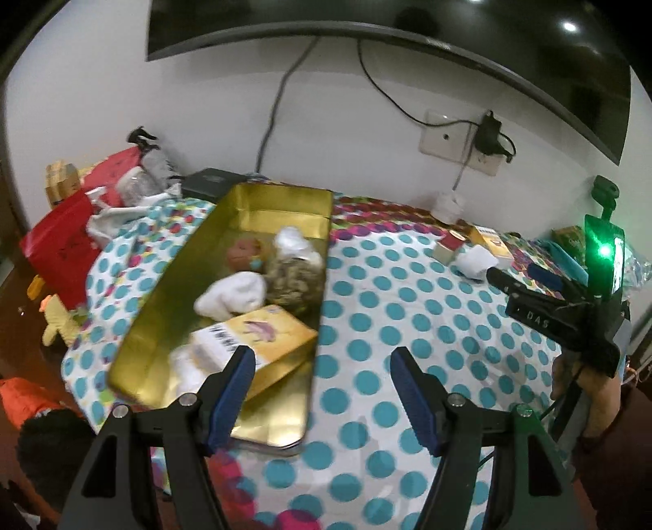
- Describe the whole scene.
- A table with a polka-dot cloth stands against a white wall, below a large dark screen. A long gold tray on it holds a yellow and white box, white wads and a brown round item, with small boxes and a red bag nearby. Black gripper jaws reach in from the bottom, and a hand holds a black device with a green light on the right.
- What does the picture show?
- A gripper's view of a gold tray of assorted items on a table with a polka-dot cloth.
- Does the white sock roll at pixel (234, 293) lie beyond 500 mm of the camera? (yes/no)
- No.
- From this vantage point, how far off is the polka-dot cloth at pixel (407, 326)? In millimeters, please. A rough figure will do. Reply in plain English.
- The z-distance from the camera to the polka-dot cloth at pixel (407, 326) is 257 mm.
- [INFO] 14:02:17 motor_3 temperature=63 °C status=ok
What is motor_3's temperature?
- 63 °C
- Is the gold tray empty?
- No, it holds several items.
